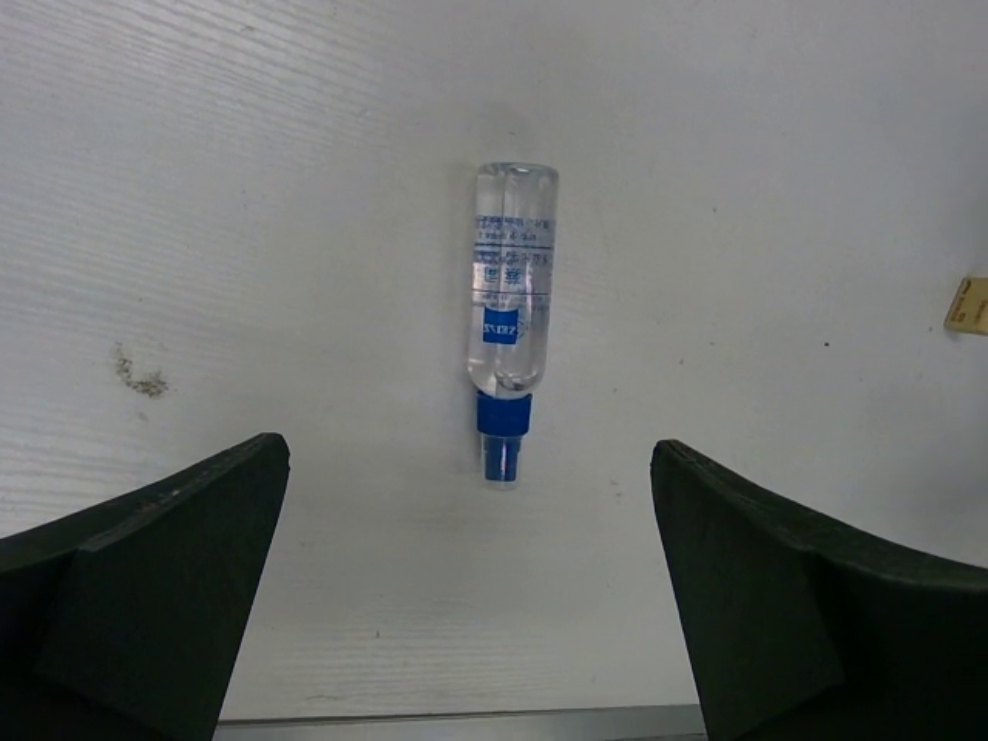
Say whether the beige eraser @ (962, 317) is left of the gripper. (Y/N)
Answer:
N
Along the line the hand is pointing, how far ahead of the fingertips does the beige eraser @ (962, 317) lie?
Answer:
17.5 cm
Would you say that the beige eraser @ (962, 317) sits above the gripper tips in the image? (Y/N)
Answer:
Y
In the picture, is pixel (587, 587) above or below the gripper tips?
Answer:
below
